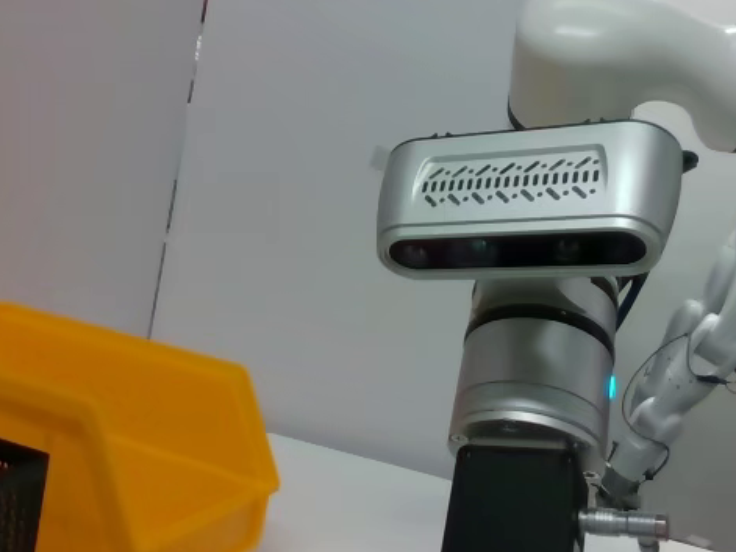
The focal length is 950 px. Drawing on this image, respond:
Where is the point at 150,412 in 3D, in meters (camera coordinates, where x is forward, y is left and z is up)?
(0.559, 0.127, -0.080)

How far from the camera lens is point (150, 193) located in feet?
2.834

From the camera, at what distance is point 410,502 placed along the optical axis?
0.742m

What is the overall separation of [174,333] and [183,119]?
0.671 feet

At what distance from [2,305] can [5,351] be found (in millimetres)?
30

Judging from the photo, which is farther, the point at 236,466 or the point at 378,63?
the point at 378,63

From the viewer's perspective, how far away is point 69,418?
42.7cm

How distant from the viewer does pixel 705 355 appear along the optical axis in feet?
6.381

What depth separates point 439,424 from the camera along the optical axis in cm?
85.0

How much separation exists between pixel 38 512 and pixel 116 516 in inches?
2.01

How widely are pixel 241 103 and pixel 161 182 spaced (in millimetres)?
104

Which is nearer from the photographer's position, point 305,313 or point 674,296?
point 305,313

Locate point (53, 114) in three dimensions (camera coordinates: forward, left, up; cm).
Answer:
(69.9, 23.1, 11.9)

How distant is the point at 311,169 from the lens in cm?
86.9

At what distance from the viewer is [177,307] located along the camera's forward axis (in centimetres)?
91.1

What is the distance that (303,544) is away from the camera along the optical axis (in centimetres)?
61.9

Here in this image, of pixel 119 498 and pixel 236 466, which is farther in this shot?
pixel 236 466

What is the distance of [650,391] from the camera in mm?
2030

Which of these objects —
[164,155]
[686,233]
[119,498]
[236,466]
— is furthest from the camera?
[686,233]

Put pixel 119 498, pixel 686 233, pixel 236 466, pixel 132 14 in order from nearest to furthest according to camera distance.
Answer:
pixel 119 498 < pixel 236 466 < pixel 132 14 < pixel 686 233

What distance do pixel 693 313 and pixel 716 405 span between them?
420 millimetres

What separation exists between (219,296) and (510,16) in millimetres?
367

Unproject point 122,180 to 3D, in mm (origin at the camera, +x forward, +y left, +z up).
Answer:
(813, 210, 82)
